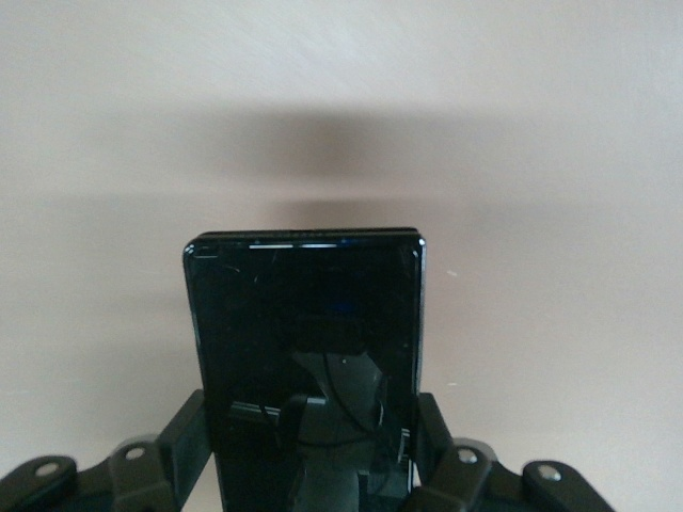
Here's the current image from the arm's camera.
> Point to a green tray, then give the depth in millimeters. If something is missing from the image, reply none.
none
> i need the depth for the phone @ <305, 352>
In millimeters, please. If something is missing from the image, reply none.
~131 millimeters
